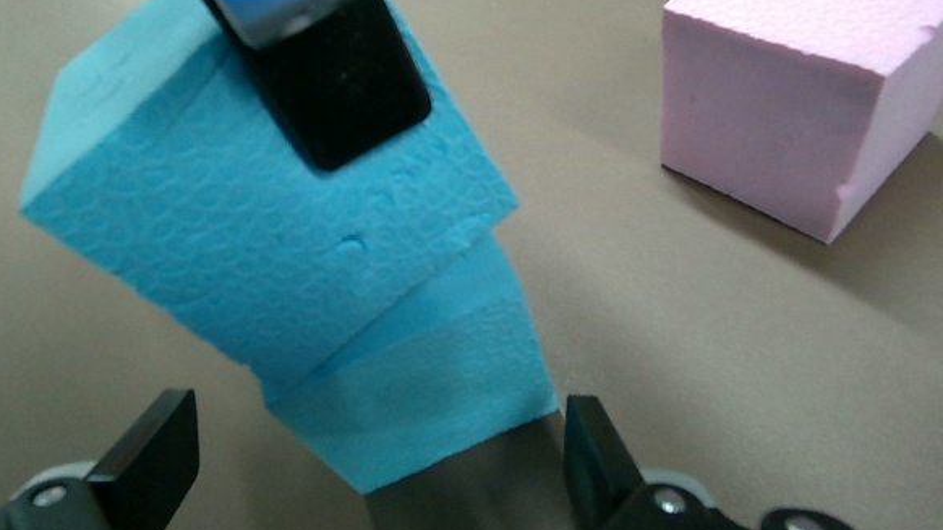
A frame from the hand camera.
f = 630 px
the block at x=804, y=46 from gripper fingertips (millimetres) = 142
